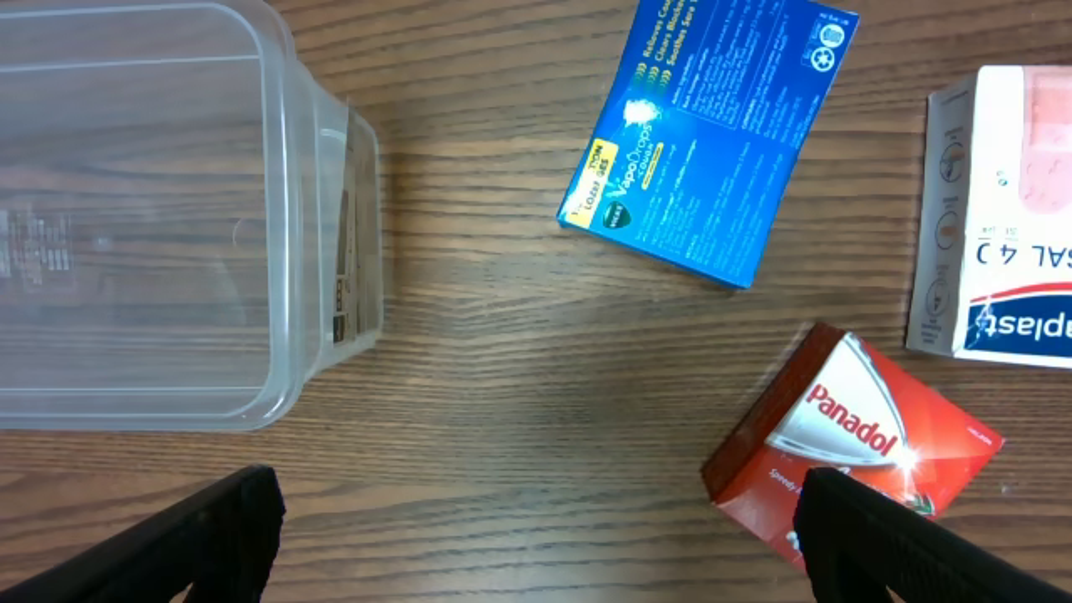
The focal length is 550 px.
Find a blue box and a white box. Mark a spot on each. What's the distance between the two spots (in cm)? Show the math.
Blue box: pixel (704, 136), depth ≈ 21.1 cm
White box: pixel (1005, 218), depth ≈ 19.2 cm
Offset across the image ≈ 10.8 cm
Depth offset = 21.1 - 19.2 = 1.9 cm
Straight-line distance = sqrt(offset across the image^2 + depth offset^2) = sqrt(10.8^2 + 1.9^2) = 11.0 cm
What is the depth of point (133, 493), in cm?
28.4
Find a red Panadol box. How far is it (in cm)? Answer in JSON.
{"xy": [855, 444], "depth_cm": 20.9}
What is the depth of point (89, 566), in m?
0.060
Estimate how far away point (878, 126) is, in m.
0.231
